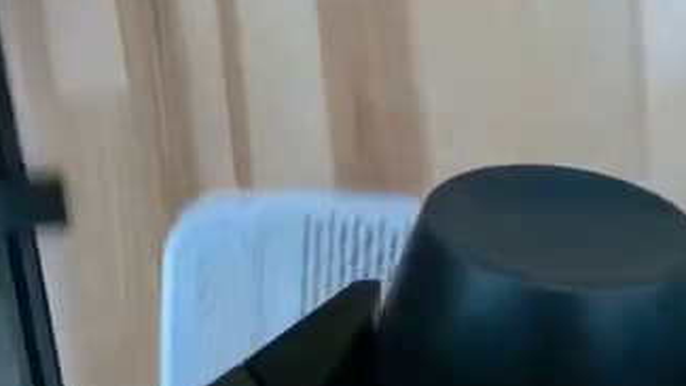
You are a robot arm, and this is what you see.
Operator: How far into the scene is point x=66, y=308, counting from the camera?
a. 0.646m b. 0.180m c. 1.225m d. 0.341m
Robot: d.
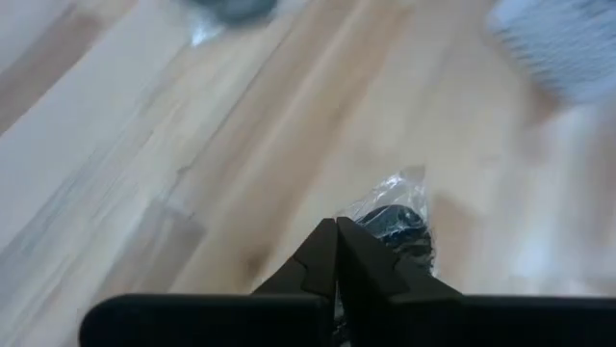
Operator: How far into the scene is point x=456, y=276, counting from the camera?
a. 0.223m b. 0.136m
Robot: a.
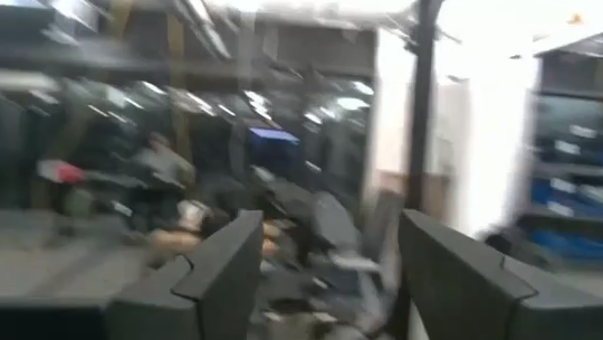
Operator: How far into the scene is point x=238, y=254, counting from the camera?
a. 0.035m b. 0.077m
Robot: b.
